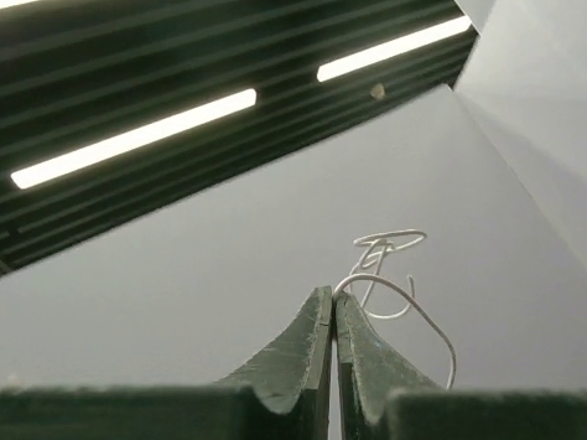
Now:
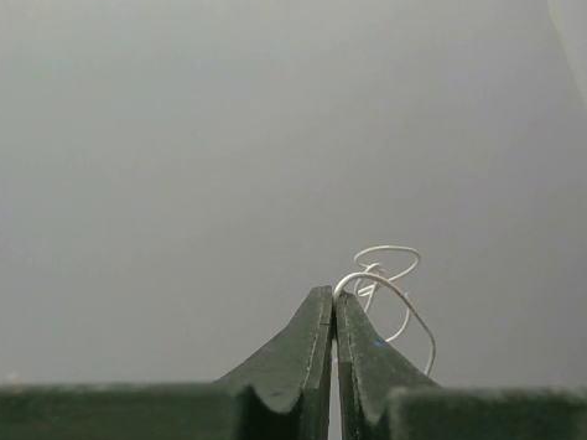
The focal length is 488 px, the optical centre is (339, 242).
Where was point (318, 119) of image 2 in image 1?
hidden
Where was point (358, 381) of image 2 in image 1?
on the gripper
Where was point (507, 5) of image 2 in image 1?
[503, 213]
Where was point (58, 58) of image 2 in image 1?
[161, 331]
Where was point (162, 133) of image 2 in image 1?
hidden
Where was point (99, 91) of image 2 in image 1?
[192, 350]
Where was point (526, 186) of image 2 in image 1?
[557, 363]
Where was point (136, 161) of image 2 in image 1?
hidden
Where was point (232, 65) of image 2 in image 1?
[289, 310]
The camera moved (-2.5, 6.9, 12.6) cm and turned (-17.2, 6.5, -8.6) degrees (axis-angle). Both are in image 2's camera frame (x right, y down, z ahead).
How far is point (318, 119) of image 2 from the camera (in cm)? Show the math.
Same point in image 1: hidden, so can't triangulate
Estimated depth ≈ 55.2 cm
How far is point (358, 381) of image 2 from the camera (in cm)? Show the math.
Same point in image 1: it moves with the camera, so can't triangulate
Estimated depth ≈ 7.8 cm
